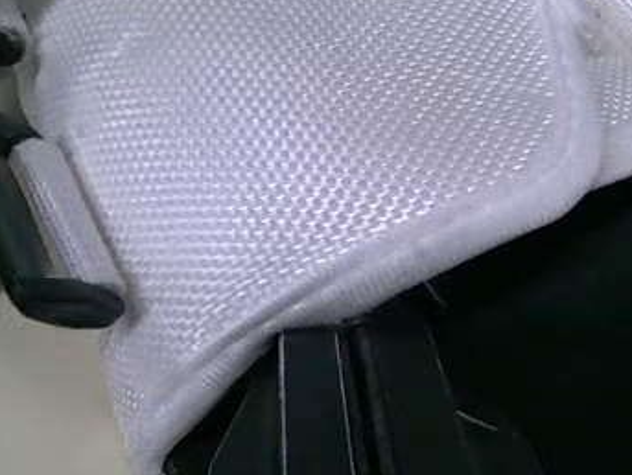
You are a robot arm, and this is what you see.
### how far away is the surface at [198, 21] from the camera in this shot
~0.103 m

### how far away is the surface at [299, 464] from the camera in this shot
~0.061 m

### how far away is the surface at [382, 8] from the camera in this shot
~0.100 m

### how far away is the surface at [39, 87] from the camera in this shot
~0.108 m

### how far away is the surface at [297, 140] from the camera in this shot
~0.090 m

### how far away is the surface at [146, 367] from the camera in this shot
~0.089 m

